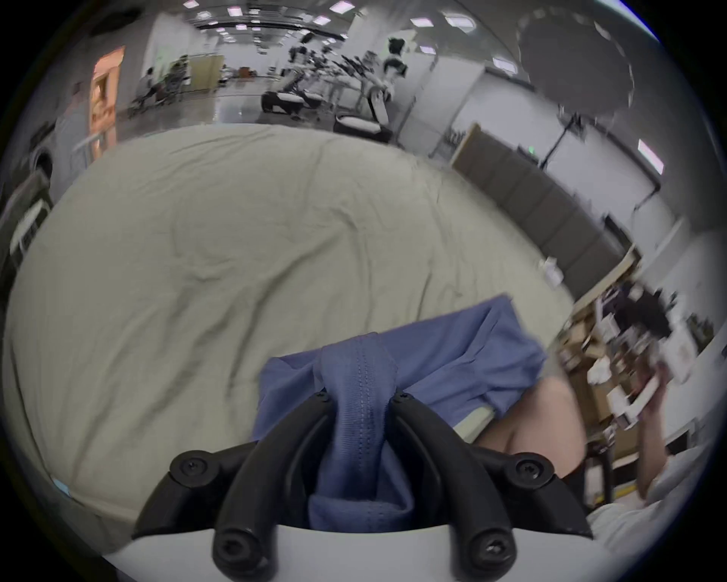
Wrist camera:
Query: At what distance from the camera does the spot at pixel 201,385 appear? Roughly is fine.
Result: 16 cm
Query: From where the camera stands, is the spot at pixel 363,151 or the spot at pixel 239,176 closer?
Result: the spot at pixel 239,176
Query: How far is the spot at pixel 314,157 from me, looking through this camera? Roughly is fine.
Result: 55 cm
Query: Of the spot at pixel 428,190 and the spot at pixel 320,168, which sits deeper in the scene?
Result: the spot at pixel 428,190
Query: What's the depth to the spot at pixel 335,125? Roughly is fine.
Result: 215 cm
